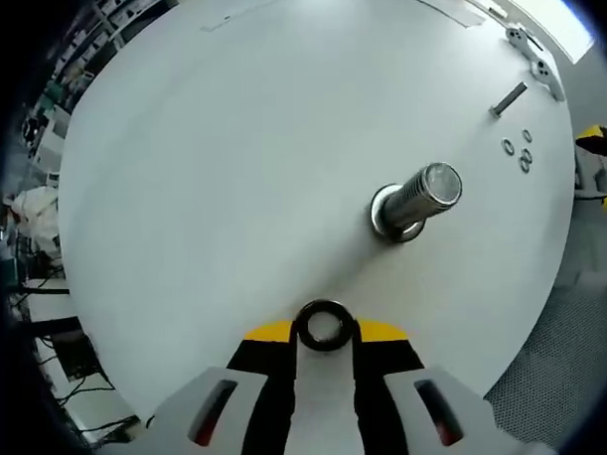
**Question:** From where the camera stands, is the point at (384, 241) or the point at (214, 76) closer?
**Answer:** the point at (384, 241)

**Question:** Depth check: which is nearer the camera, the point at (221, 159) or the point at (371, 303)?
**Answer:** the point at (371, 303)

**Question:** How far is the point at (342, 324) from me, looking through this camera (centimetres)?
**Answer:** 12.2 centimeters

**Question:** the depth at the point at (199, 214) (centimetres)?
**Answer:** 14.5 centimeters

